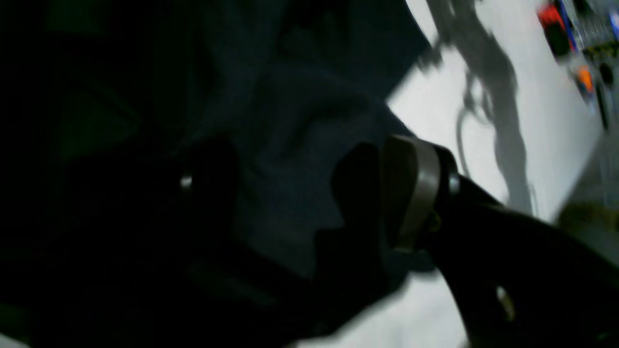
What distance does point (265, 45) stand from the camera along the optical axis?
0.519 ft

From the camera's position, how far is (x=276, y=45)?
0.539 feet

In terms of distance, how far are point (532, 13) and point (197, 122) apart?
56.2cm

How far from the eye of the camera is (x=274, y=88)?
0.528 ft

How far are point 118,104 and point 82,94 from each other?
0.041 ft

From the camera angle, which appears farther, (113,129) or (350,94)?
(350,94)

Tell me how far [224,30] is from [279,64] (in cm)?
3.6

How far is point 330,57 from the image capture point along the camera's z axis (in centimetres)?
18.9

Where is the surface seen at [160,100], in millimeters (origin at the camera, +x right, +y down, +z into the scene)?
(-75, -37, 128)

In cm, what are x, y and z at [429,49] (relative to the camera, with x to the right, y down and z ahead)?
(11.5, -12.8, 26.1)

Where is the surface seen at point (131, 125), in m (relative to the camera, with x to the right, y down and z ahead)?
(-0.083, -0.023, 0.119)

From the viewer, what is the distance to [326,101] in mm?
179

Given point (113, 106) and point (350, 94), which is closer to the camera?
point (113, 106)

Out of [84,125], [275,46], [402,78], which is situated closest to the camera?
[84,125]

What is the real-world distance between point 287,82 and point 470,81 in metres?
0.248

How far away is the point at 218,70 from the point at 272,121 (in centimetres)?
4.0

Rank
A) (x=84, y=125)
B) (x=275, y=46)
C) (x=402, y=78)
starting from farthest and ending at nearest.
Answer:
(x=402, y=78), (x=275, y=46), (x=84, y=125)

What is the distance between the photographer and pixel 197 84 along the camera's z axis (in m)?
0.136

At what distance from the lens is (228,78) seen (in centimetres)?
14.2

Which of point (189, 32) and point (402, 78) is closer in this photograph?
point (189, 32)

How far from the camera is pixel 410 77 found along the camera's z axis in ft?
0.796

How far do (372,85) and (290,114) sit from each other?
0.285 ft

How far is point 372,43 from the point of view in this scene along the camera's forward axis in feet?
0.688
